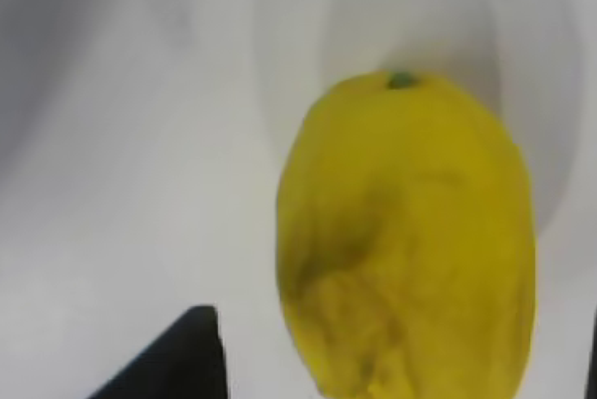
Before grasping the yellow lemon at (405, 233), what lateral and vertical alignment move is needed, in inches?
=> right 0.0 inches, up 0.6 inches
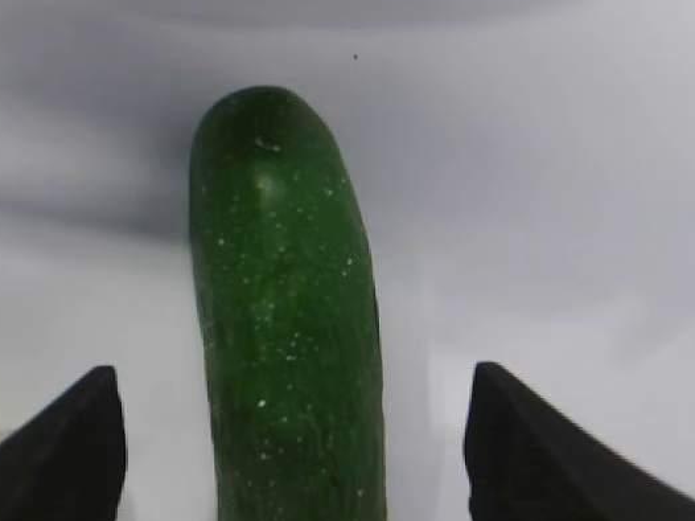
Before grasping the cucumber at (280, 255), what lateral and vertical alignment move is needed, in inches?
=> left 0.1 inches, up 0.8 inches
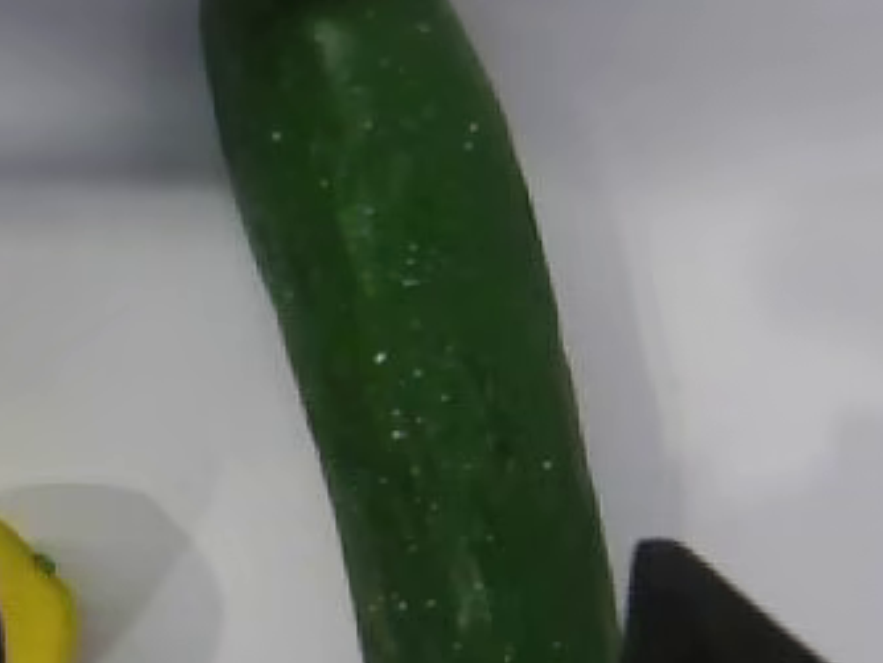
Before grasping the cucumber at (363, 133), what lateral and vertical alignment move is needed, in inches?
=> right 0.4 inches, up 1.1 inches
